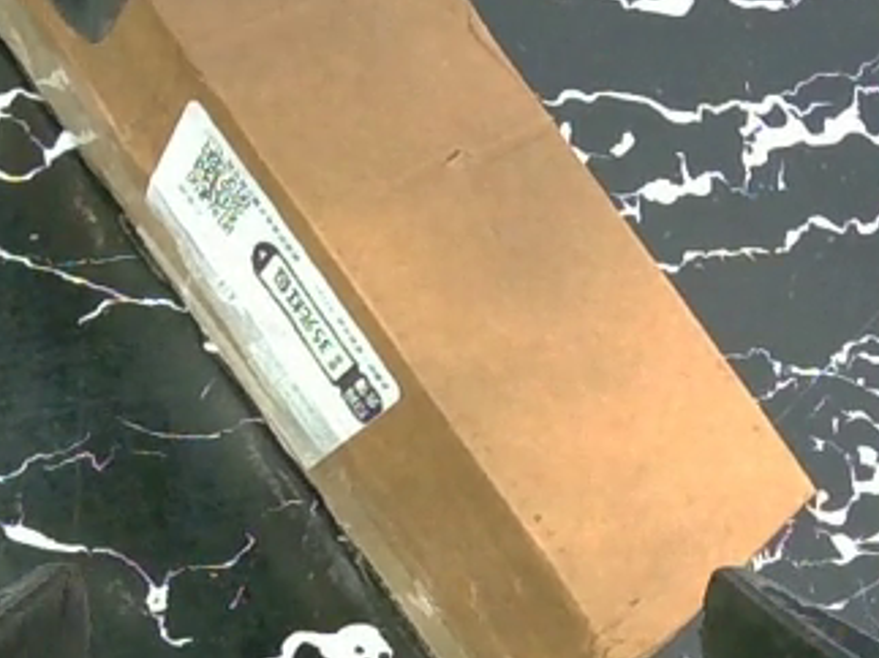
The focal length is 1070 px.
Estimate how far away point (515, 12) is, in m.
0.344
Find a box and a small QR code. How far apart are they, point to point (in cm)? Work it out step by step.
Box: pixel (322, 148), depth ≈ 22.1 cm
Small QR code: pixel (219, 183), depth ≈ 23.1 cm
Gap across the image ≈ 2.4 cm
Depth gap = 23.1 − 22.1 = 1.0 cm
Straight-line distance = √(gap across the image² + depth gap²) = √(2.4² + 1.0²) = 2.6 cm
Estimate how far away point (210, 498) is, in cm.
26.9
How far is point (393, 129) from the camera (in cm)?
22.9
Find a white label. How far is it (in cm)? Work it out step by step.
Pixel: (317, 365)
Edge pixels: (163, 158), (354, 433)
Span in the image = √((354 − 163)² + (433 − 158)²) = 335 px
Actual span ≈ 7.6 cm
Depth = focal length × actual span / span in the image = 1070 × 7.6 / 335 = 24.3 cm
